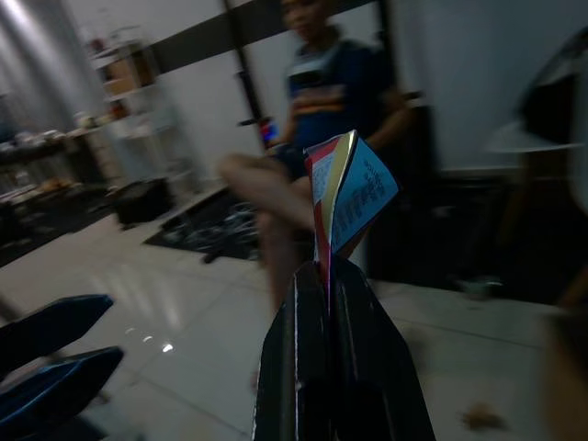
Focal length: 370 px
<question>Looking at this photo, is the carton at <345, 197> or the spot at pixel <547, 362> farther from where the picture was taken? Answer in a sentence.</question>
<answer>Between the carton at <345, 197> and the spot at pixel <547, 362>, the more distant from the lens is the spot at pixel <547, 362>.</answer>
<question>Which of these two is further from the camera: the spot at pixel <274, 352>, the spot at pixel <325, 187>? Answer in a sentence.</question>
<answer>Looking at the spot at pixel <274, 352> and the spot at pixel <325, 187>, the one further back is the spot at pixel <325, 187>.</answer>
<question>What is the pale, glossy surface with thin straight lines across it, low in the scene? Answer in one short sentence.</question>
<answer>It is a tiled floor.</answer>
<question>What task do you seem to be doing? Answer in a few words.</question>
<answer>Gripping a small printed packet.</answer>
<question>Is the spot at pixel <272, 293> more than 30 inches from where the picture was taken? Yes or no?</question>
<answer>Yes</answer>
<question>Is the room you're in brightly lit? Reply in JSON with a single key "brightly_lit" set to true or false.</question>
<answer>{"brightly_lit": false}</answer>
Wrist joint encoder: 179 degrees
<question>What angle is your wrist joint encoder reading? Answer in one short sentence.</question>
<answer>My wrist joint encoder reads 179 degrees.</answer>
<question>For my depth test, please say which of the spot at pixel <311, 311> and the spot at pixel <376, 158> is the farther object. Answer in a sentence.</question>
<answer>Comparing the spot at pixel <311, 311> with the spot at pixel <376, 158>, the object at greater depth is the spot at pixel <376, 158>.</answer>
